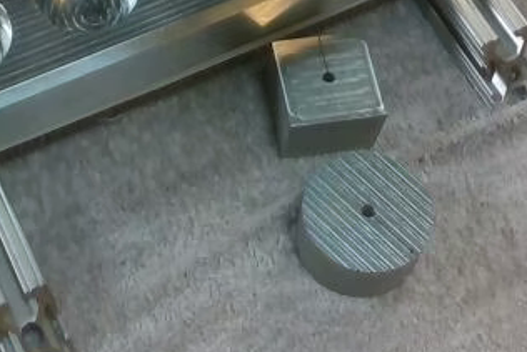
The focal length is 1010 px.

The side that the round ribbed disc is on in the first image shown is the right.
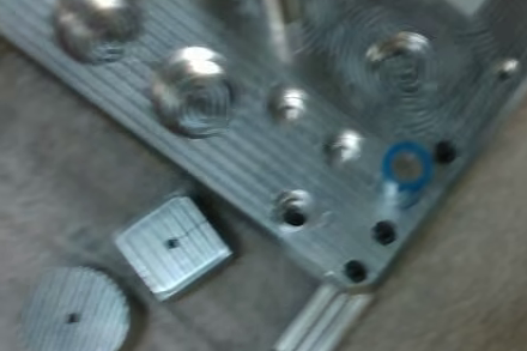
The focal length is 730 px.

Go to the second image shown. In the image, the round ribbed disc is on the left.
